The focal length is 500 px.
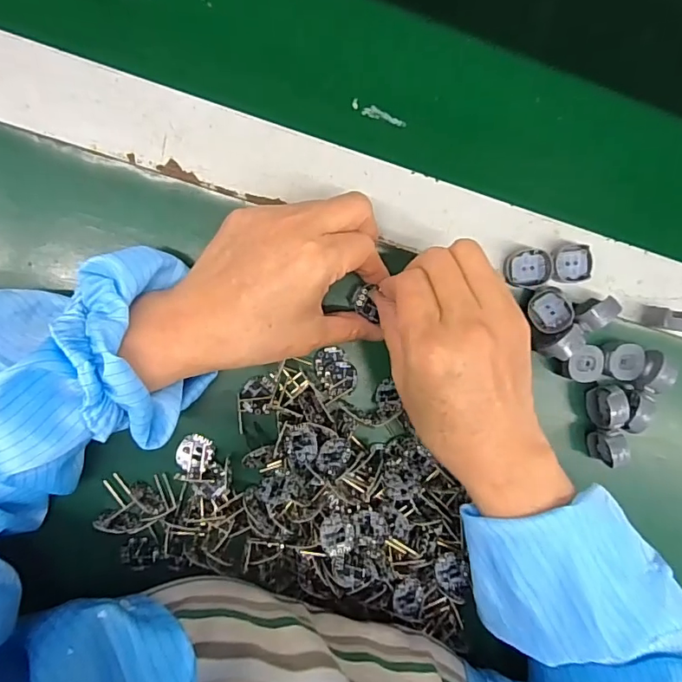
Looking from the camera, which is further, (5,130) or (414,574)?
(414,574)

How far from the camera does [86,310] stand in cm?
24.7

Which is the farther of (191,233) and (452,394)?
(191,233)

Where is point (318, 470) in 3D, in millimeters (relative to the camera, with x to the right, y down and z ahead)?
(-14, 81, 312)

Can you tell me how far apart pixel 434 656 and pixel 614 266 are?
0.277m

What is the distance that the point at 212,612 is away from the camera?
265 millimetres

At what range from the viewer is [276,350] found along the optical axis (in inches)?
10.46

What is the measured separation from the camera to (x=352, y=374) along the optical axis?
32.9 cm

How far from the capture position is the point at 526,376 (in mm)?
268

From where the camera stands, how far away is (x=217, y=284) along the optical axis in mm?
255

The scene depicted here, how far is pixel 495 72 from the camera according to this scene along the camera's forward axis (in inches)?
13.16

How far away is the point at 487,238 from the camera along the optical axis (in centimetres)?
33.6

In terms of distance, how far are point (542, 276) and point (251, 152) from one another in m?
0.203

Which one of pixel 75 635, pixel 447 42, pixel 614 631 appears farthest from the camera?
pixel 447 42

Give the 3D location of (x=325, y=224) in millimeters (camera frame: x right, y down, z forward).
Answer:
(-9, -62, 267)

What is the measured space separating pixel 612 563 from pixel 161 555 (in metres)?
0.271

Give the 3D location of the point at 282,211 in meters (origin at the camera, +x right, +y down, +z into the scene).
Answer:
(-0.032, -0.069, 0.268)

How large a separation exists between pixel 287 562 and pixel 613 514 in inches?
8.09

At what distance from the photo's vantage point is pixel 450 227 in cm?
33.1

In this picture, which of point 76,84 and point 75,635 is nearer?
point 75,635

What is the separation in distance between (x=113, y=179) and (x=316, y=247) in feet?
0.464

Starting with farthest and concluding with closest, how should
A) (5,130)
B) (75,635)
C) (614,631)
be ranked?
(5,130) > (614,631) > (75,635)

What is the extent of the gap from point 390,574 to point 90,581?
19.2 centimetres
